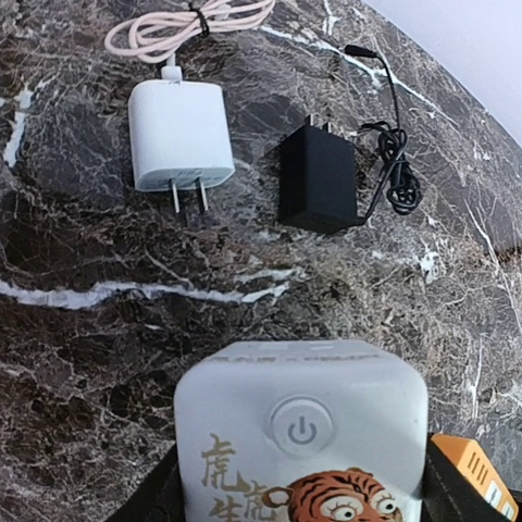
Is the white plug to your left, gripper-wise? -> yes
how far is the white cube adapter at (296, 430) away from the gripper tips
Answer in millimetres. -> approx 29 millimetres
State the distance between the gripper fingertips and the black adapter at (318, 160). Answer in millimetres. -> I'd put it at 137 millimetres.
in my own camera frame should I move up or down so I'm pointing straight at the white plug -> Up, toward the white plug.
